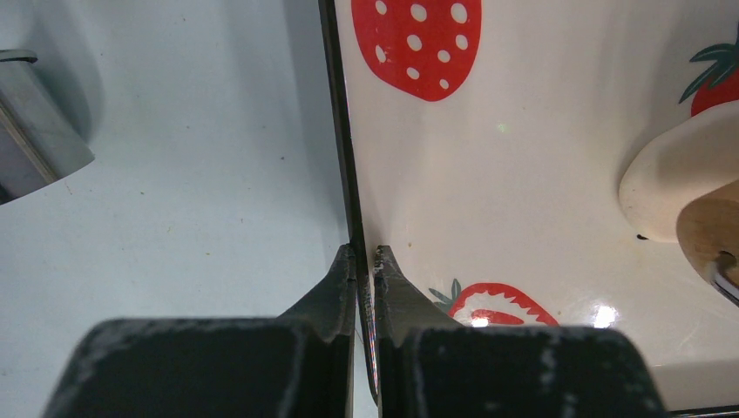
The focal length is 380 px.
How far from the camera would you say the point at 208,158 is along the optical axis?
0.145 meters

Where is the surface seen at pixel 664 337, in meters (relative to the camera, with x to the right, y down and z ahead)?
(0.146, 0.064, 0.185)

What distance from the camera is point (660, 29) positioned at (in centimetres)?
13.0

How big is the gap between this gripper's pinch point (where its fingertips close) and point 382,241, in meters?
0.011

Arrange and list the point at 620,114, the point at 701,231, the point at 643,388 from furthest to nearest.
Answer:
the point at 620,114 > the point at 701,231 > the point at 643,388

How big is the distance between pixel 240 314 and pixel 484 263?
0.113 metres

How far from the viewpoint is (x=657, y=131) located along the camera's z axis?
14.4 cm

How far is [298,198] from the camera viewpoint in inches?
6.00

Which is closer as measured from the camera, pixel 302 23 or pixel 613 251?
pixel 302 23

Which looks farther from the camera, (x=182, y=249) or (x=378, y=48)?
(x=182, y=249)

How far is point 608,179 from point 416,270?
0.087 meters

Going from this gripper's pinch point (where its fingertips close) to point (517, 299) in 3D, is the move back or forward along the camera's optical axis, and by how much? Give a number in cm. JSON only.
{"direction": "forward", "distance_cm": 2.3}

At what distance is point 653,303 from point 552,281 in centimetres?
5.4

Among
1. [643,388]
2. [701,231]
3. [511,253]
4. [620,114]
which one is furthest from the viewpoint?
[511,253]

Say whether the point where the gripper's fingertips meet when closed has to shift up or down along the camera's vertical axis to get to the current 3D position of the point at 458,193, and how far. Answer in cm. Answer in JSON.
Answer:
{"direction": "up", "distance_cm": 2.5}

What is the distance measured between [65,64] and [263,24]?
7.1 centimetres

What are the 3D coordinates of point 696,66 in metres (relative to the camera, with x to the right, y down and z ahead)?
(0.118, -0.052, 0.135)

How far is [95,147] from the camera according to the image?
0.465 feet

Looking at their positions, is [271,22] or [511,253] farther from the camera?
[511,253]

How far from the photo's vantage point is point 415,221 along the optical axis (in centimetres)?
15.5

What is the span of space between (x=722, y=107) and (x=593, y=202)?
0.056 m

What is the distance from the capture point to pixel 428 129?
0.462 ft

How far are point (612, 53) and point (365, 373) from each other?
0.165m

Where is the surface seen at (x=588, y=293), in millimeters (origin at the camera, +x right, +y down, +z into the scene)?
(100, 39, 173)

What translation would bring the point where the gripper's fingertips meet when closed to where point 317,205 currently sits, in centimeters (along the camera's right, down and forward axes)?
(-2.1, -2.1, 0.4)

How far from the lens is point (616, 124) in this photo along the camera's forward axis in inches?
5.61

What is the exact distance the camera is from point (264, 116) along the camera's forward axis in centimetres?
13.9
